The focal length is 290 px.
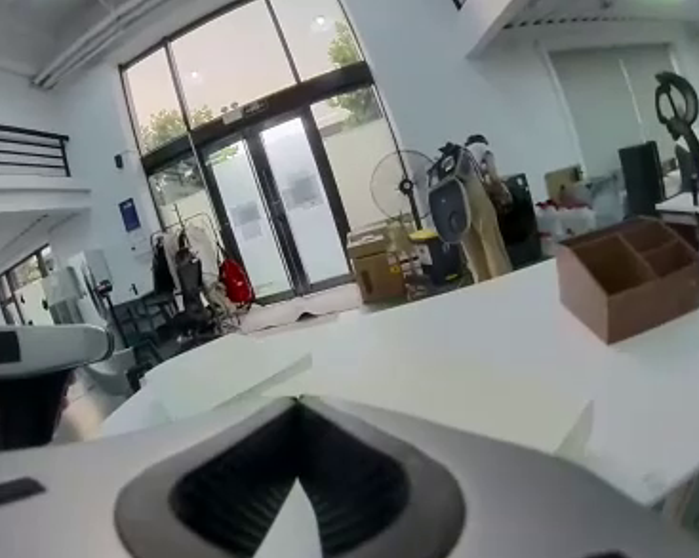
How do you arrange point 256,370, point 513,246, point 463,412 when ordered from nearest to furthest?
point 463,412 → point 256,370 → point 513,246

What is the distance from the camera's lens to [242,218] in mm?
3597

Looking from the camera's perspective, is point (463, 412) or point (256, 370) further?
point (256, 370)

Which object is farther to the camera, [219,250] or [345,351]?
[219,250]

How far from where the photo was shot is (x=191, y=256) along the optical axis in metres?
2.620

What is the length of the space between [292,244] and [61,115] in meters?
4.507

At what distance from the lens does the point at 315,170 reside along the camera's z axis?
11.335 ft

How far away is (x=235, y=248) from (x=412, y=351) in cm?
361.9

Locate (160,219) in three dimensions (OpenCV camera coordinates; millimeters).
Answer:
(-2728, -834, 3546)

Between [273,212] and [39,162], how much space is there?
142.99 inches

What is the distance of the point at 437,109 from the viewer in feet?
9.815

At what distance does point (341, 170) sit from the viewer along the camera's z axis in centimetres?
346.3

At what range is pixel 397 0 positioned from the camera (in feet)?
8.616

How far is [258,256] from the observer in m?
3.730

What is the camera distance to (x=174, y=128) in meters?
3.244

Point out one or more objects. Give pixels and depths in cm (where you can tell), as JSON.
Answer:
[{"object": "box", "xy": [631, 271]}, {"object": "cream slab", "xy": [488, 379], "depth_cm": 38.6}]

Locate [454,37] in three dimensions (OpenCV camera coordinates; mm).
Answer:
(1384, -2829, 2739)

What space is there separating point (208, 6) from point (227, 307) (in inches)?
169.52
